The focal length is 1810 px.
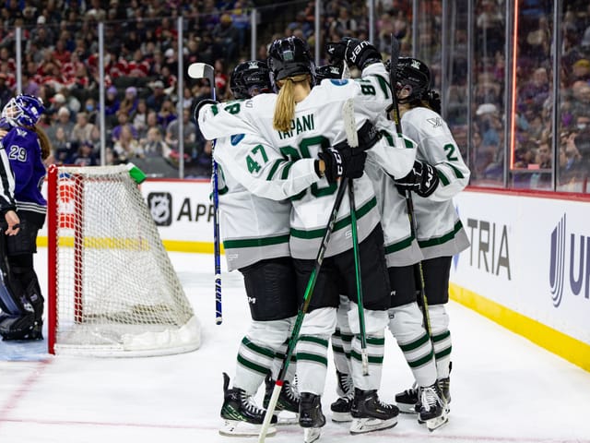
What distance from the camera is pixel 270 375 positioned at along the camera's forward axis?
6.09 m

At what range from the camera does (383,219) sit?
5914 mm

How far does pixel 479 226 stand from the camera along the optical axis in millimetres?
11328

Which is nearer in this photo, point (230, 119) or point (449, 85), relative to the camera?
point (230, 119)

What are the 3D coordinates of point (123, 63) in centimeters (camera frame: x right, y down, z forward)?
(-183, -168, 1920)

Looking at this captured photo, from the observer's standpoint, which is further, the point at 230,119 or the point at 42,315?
the point at 42,315

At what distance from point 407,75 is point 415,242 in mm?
561

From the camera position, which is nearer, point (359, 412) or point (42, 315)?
point (359, 412)

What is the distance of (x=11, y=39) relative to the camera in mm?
19656

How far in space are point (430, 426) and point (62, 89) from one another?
14031 millimetres

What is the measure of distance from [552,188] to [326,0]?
8.13 m

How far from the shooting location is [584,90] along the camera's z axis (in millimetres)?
9391

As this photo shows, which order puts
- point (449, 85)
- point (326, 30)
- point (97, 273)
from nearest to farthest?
point (97, 273)
point (449, 85)
point (326, 30)

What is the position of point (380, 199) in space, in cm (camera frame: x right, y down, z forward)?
(28, -7, 592)

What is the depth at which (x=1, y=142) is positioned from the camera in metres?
8.53

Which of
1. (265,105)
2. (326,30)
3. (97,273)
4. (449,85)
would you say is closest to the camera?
(265,105)

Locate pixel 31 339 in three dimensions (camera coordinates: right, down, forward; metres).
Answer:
(-1.33, 0.60, 9.15)

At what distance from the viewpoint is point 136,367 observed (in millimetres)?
7930

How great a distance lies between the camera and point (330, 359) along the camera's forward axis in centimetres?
820

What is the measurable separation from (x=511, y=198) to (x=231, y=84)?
14.0 ft

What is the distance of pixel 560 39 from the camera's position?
9.91 metres

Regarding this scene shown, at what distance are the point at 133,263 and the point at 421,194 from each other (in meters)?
3.46

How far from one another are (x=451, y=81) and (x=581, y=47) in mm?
4769
